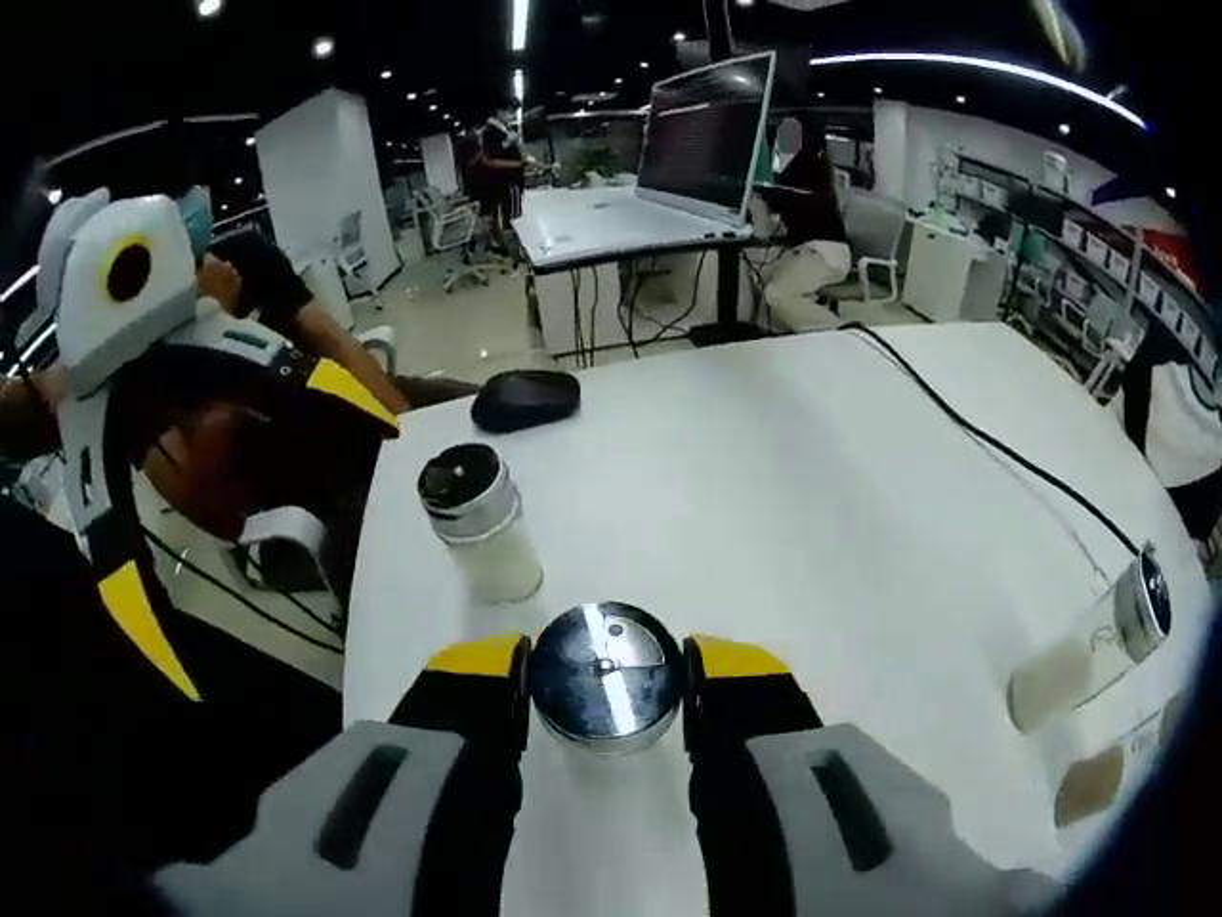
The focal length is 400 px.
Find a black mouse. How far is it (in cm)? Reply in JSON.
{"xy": [526, 398], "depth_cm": 34.4}
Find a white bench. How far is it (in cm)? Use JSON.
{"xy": [823, 518], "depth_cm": 24.8}
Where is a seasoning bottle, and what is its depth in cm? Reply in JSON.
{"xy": [608, 675], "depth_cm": 9.7}
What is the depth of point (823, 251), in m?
1.493
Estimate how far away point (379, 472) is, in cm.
32.0
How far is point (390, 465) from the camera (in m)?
0.326
